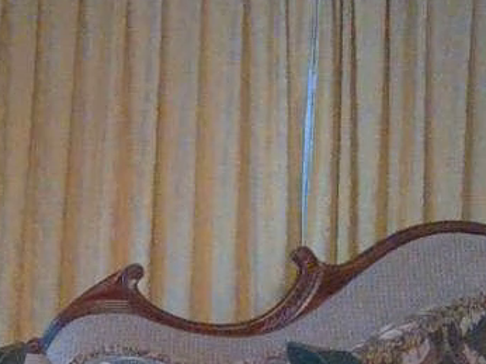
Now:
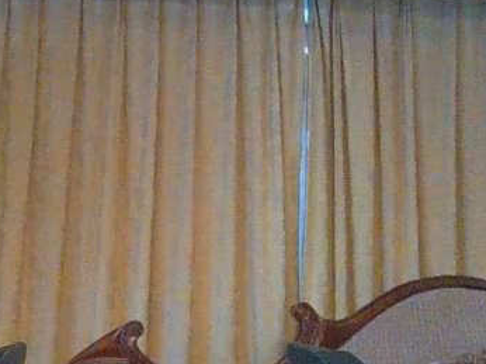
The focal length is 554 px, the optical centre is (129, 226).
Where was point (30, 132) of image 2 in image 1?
[31, 75]
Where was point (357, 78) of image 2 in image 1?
[368, 17]
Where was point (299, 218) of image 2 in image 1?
[304, 163]
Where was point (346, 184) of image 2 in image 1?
[352, 128]
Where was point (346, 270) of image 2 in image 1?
[349, 215]
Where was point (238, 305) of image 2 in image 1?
[239, 250]
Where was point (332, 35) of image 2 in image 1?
out of view
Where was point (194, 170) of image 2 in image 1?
[198, 114]
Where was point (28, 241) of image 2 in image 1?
[31, 185]
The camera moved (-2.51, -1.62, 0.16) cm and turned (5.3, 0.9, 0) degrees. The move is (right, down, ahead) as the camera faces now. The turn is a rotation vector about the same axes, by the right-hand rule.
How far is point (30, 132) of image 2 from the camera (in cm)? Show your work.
Same point in image 1: (31, 75)
Lens distortion: small
With the camera's turn undone = (31, 75) rotated by (-5.3, -0.9, 0) degrees = (24, 129)
Disparity in x = 24 − 30 = -6 px, too small to triangulate
Estimated depth ≈ 237.5 cm
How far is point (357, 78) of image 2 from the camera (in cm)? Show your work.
Same point in image 1: (368, 17)
Lens distortion: small
With the camera's turn undone = (368, 17) rotated by (-5.3, -0.9, 0) degrees = (351, 75)
Disparity in x = 351 − 357 = -6 px, too small to triangulate
Estimated depth ≈ 243.0 cm
